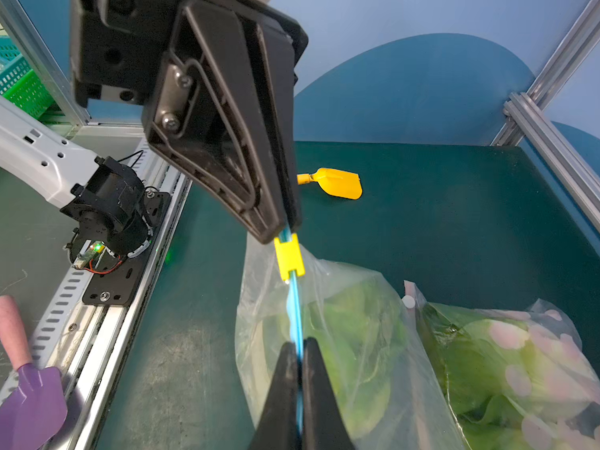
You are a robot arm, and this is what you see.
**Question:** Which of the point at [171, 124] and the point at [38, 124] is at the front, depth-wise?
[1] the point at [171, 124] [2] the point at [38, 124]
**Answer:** 1

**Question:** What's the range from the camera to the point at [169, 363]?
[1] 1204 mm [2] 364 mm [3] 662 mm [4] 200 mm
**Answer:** 2

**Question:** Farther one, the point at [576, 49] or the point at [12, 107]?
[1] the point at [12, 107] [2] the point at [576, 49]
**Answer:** 2

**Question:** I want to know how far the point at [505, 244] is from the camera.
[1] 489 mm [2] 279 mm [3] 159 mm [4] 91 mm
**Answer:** 1

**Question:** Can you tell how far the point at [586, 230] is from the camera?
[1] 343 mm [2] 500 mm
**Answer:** 2

